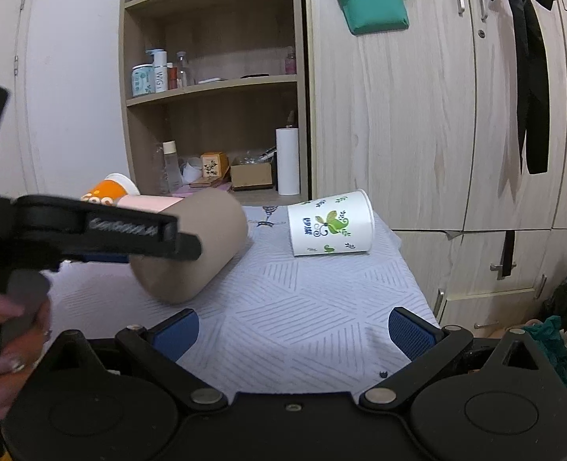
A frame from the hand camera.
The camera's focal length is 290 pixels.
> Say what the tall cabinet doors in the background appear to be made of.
Light wood or wood-look laminate
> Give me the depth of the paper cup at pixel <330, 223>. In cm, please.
29.0
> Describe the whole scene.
Several cups lie on their sides on a table with a pale, line-patterned covering, and black gripper parts fill the bottom and left edges. Behind the table are open shelves holding bottles, cans and other small items, next to tall light wood-look cabinet doors. A green item and a long black strip hang in front of the doors.
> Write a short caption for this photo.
Cups tipped over on a patterned table
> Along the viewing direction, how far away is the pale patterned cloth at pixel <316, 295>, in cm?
25.5
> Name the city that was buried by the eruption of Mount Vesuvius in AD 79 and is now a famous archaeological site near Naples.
The city was Pompeii.
